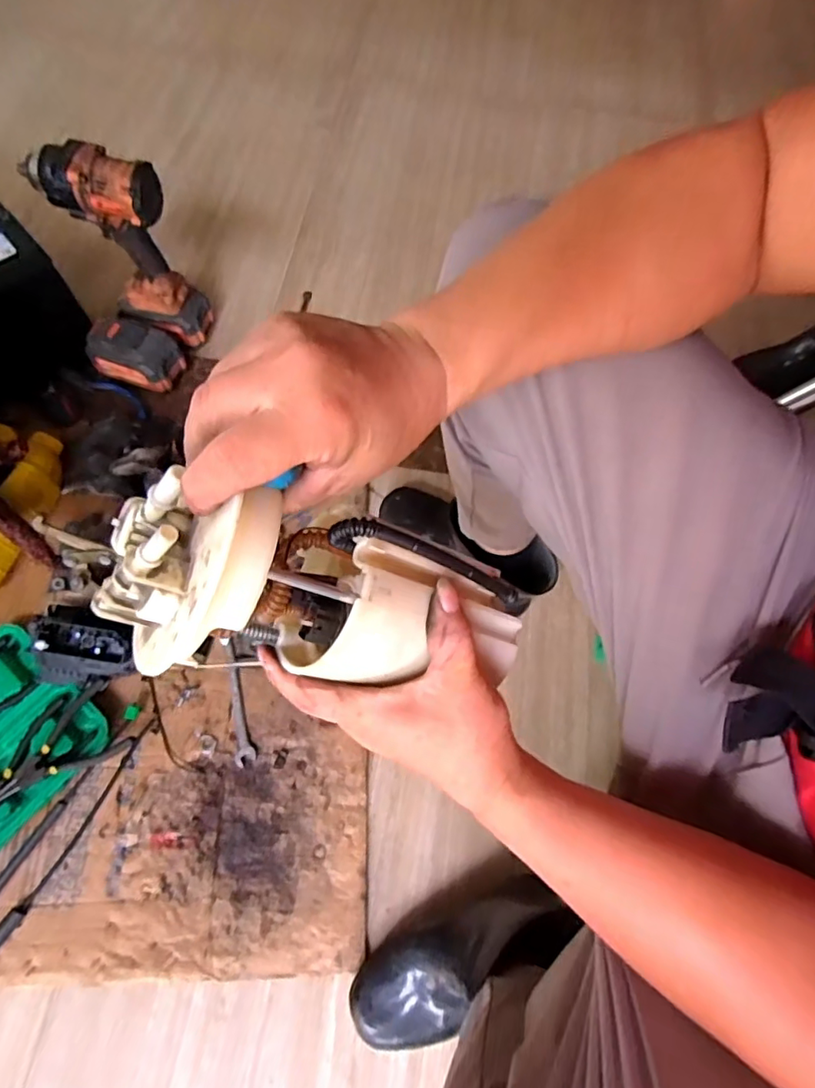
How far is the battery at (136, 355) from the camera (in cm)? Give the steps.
Edges: (87, 336), (186, 369)
Physical size ≈ 16.2 cm
Size in pixels = √((186 - 87)² + (369 - 336)²) = 104 px
Focal length ≈ 560 px
Distance = focal length · physical size / size in pixels = 560 · 16.2 / 104 = 87.2 cm
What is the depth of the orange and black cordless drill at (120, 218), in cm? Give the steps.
Edges: (48, 144), (198, 348)
Physical size ≈ 36.0 cm
Size in pixels = √((198 - 48)² + (348 - 144)²) = 253 px
Distance = focal length · physical size / size in pixels = 560 · 36.0 / 253 = 79.7 cm
